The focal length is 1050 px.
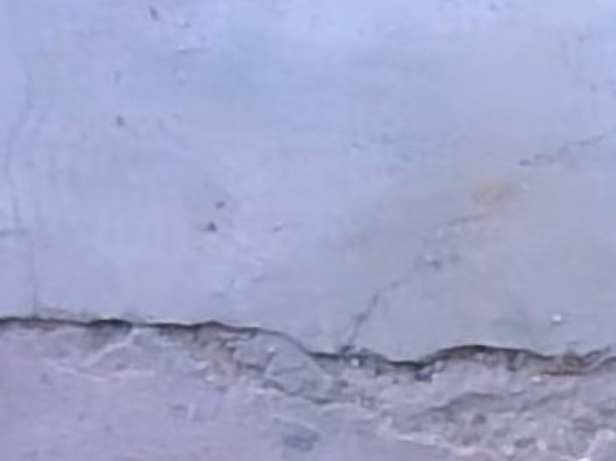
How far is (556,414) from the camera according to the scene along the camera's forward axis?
0.56m

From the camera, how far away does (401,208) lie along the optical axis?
0.59 m

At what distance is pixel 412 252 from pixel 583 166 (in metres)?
0.11

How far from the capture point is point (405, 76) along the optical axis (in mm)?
595

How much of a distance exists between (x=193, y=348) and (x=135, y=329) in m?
0.04

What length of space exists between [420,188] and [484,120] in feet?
0.17

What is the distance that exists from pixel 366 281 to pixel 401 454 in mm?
98

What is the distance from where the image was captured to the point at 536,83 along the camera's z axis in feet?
1.90

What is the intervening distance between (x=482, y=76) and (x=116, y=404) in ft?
0.91

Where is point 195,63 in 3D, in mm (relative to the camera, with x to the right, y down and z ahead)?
(-62, -96, 621)

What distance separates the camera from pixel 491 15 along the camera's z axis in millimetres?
591

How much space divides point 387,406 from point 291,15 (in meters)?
0.23

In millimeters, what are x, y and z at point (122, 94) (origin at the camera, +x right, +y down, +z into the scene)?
(-103, -78, 626)

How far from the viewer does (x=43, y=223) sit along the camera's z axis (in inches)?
24.82

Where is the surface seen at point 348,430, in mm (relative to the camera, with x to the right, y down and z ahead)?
(24, 111, 586)

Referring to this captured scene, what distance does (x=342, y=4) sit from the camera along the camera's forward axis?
1.996 feet

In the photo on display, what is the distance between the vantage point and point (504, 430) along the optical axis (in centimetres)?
57.1

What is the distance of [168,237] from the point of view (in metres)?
0.61
